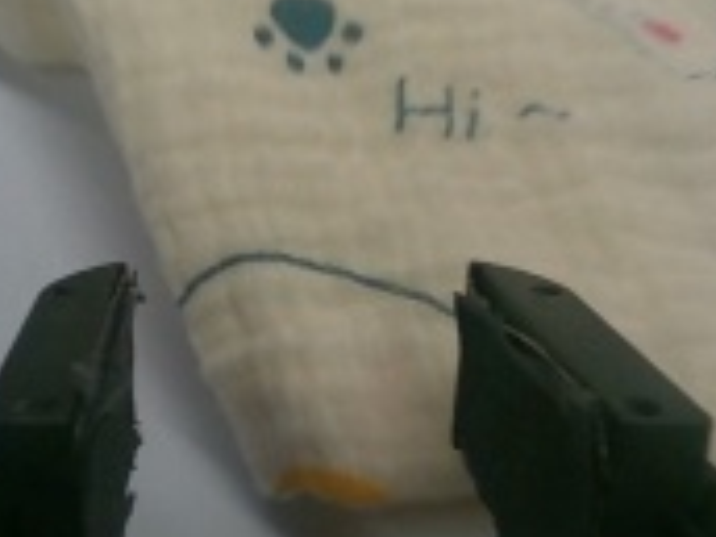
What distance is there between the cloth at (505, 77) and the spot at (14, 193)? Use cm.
Approximately 8.9 centimeters.
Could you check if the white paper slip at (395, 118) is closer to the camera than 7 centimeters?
No white paper slip in view, so I can't say.
